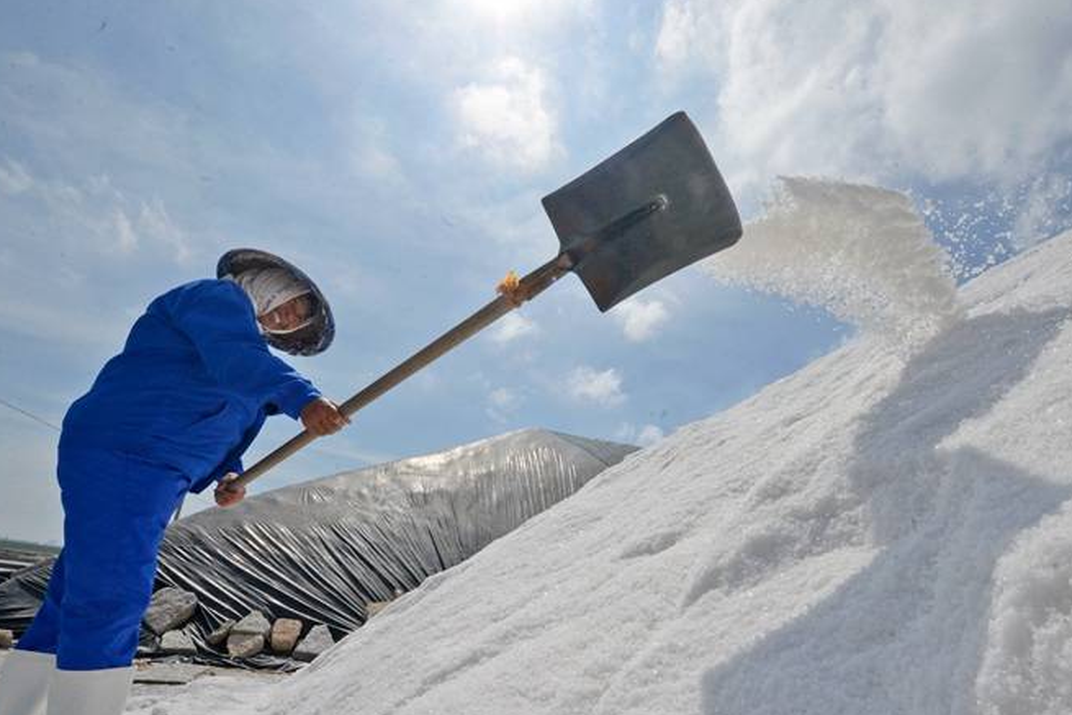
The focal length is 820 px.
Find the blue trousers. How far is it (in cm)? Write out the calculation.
Pixel: (103, 557)
Opposite edges: (76, 668), (128, 457)
Apparent span = sqrt((128 - 76)^2 + (668 - 457)^2) = 217 px
Actual span: about 52.4 cm
Depth = focal length * actual span / apparent span = 820 * 52.4 / 217 = 198.0 cm
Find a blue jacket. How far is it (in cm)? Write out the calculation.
Pixel: (189, 385)
Opposite edges: (61, 447), (267, 346)
Apparent span = sqrt((267 - 61)^2 + (447 - 346)^2) = 229 px
Actual span: about 58.5 cm
Depth = focal length * actual span / apparent span = 820 * 58.5 / 229 = 209.5 cm
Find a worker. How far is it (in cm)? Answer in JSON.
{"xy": [126, 519], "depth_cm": 199.4}
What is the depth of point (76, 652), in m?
1.934
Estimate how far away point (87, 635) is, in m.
1.943
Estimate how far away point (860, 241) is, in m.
1.940
